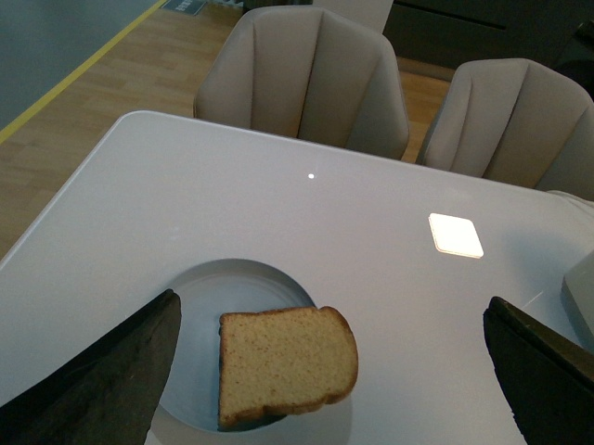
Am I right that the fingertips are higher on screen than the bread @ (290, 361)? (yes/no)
yes

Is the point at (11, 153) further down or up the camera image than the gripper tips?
up

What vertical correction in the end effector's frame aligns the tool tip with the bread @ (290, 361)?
down: 9.3 in

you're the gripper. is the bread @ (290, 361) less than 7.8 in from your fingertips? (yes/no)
no

